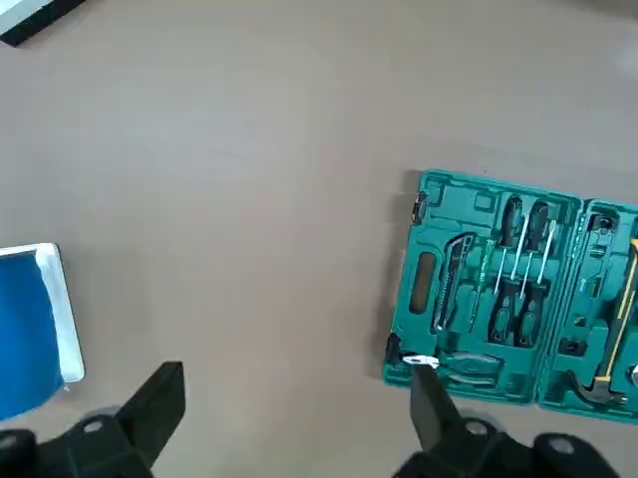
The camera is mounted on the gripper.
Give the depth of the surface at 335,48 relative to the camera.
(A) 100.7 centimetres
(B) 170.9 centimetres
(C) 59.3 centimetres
C
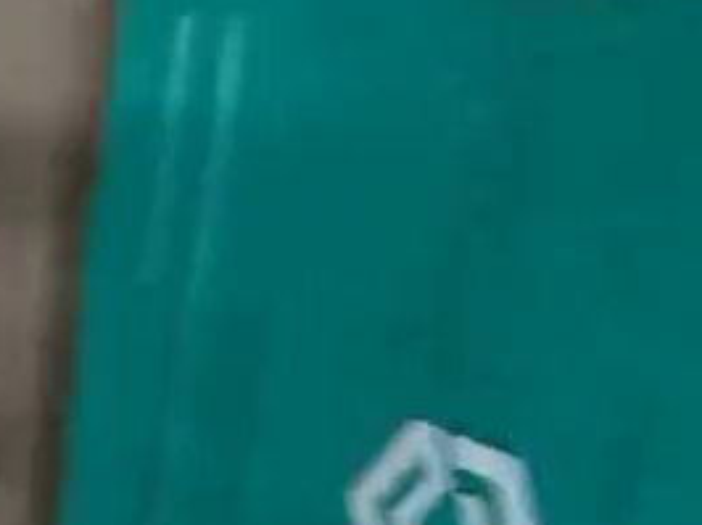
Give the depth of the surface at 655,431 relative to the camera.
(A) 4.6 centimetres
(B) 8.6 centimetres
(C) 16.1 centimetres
C
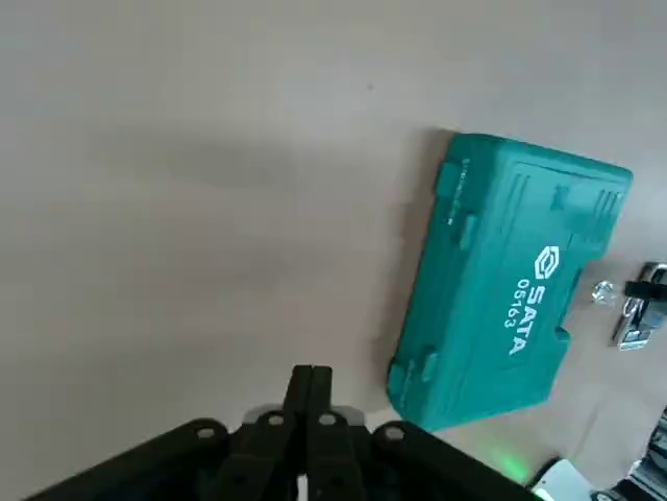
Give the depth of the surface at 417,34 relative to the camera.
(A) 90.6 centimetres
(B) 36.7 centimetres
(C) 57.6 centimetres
B
